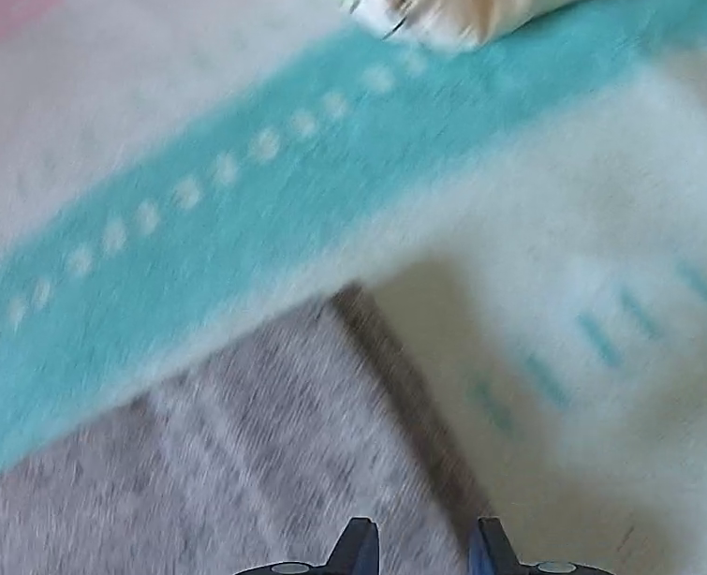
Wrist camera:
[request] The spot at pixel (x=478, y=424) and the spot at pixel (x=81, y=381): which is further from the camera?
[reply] spot at pixel (x=81, y=381)
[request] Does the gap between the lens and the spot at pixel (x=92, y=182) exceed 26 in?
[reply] No.
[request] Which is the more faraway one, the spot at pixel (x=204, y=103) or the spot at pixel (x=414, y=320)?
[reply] spot at pixel (x=204, y=103)
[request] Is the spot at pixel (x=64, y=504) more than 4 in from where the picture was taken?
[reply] Yes.
